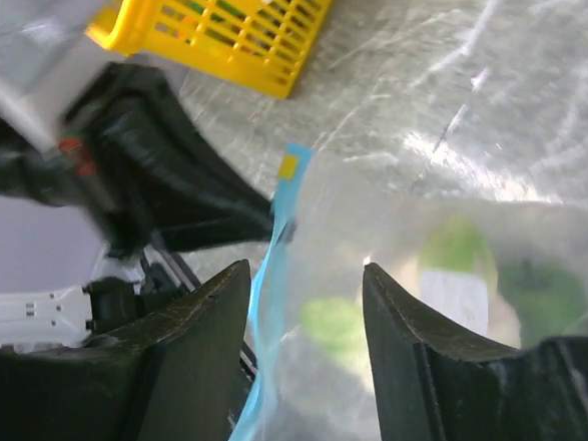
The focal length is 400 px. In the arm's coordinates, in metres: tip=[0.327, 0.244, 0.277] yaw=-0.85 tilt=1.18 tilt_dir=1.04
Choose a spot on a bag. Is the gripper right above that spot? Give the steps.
Bag: at (523, 274)
Going straight down, the gripper lands at: (494, 287)
Offset right in the image ≈ 0.026 m
Offset up in the image ≈ 0.011 m
Image right, in the arm's axes = (cos(yaw), sin(yaw)) = (cos(-0.85), sin(-0.85)) = (0.660, -0.751)
Image up, in the arm's axes = (-sin(yaw), cos(yaw)) = (0.751, 0.660)
Move = offset right · image right + offset up · image up = 0.026 · (0.660, -0.751) + 0.011 · (0.751, 0.660) = (0.025, -0.012) m
Goal = tip + move = (0.327, 0.244) + (0.025, -0.012) = (0.352, 0.232) m
Distance to move = √(0.025² + (-0.012)²) = 0.028 m
Lined up (within 0.02 m)? 0.028 ≥ 0.02, so no
